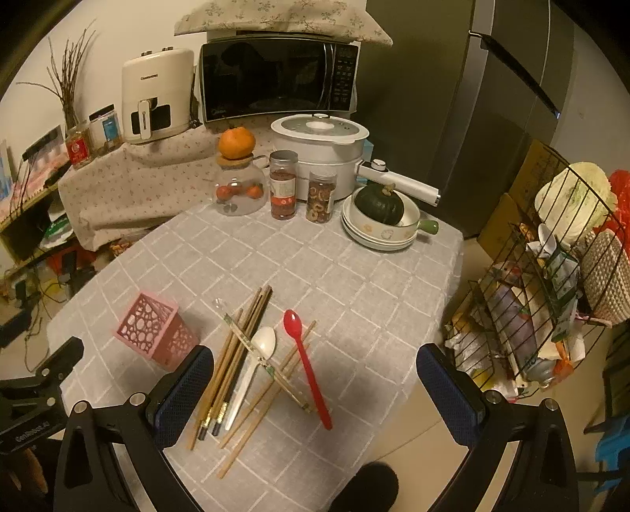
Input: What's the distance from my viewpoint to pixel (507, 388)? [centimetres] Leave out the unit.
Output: 42.1
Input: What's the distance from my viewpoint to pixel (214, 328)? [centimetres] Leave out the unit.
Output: 35.6
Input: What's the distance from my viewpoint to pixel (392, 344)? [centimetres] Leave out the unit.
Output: 36.7
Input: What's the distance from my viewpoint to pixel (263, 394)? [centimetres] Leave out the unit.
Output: 30.0
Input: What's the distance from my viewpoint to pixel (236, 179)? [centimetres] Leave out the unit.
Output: 48.3
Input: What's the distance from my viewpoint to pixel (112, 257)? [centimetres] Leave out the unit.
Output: 74.0
